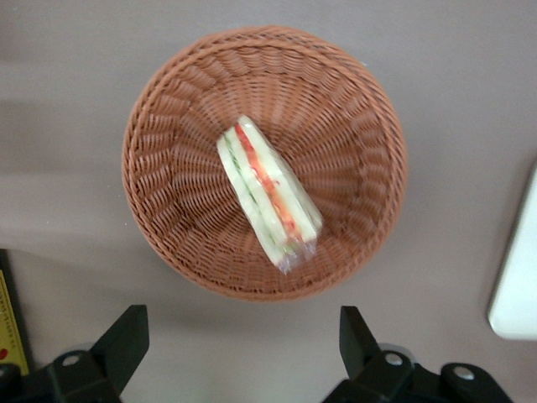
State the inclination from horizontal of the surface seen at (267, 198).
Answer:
41°
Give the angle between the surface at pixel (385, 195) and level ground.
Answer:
68°
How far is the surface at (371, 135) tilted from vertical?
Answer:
26°
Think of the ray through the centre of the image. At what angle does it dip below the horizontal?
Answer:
69°
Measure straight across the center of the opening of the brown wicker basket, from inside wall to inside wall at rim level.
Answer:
27 centimetres
